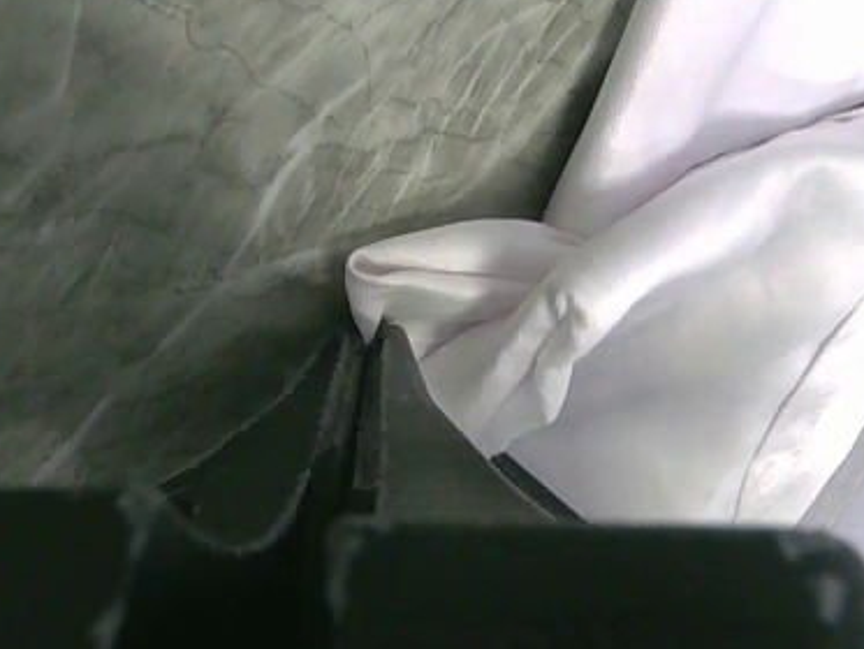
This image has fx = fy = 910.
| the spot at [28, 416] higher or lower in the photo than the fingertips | lower |
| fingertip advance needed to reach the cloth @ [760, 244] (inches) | 1.3 |
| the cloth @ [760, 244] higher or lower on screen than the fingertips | higher |
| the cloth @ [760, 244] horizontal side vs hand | right |
